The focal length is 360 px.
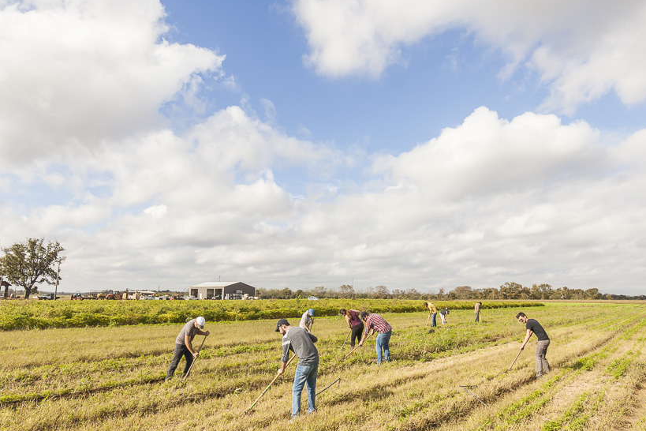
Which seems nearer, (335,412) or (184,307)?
(335,412)

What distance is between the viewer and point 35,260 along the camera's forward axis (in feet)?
228

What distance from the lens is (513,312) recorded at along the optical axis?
56.4 metres

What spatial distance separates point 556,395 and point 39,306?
35.9 m

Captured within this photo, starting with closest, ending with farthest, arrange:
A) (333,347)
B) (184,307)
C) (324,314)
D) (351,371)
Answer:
(351,371)
(333,347)
(184,307)
(324,314)

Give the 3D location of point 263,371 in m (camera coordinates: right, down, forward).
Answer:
(-2.09, 5.42, 12.35)

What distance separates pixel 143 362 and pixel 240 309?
25.4m

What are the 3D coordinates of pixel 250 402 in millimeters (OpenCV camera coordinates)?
(-1835, 4684, 8867)

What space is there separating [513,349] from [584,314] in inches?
1613

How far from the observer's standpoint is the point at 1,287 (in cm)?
6543

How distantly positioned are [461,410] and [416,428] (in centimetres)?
171

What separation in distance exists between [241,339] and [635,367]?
17087 millimetres

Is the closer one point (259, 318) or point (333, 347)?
point (333, 347)

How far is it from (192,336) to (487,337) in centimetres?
1864

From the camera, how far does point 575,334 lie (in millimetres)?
25333

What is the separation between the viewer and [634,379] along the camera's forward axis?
487 inches

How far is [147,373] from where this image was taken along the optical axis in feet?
38.0

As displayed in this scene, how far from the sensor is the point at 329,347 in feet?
56.7

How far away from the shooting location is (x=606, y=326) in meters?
32.2

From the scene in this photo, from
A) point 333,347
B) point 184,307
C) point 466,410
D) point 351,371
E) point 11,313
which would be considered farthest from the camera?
point 184,307

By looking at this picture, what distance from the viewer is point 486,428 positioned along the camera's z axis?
24.6 ft

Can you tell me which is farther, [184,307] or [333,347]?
[184,307]

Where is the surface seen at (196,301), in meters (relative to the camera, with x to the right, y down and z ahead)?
(-15.08, 10.33, 41.71)
